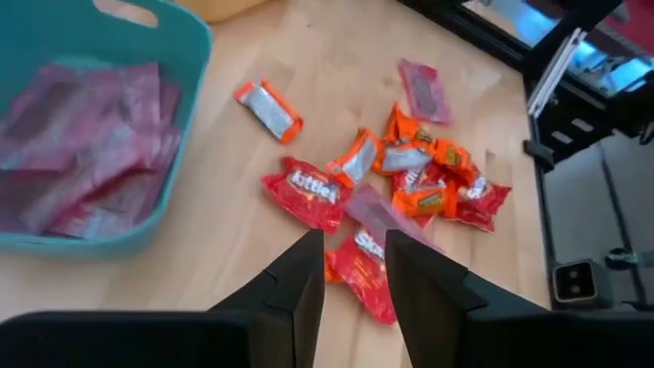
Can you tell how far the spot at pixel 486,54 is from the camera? 60.8 centimetres.
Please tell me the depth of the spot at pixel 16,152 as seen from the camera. 22.4 centimetres.
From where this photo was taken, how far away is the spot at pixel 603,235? 184.9 centimetres.
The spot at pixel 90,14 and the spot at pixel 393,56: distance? 37.0 centimetres.
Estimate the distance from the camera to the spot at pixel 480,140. 47.4 centimetres.
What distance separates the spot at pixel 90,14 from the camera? 26.6 centimetres.
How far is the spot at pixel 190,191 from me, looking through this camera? 28.2 centimetres.
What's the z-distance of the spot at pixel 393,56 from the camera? 49.0 centimetres.
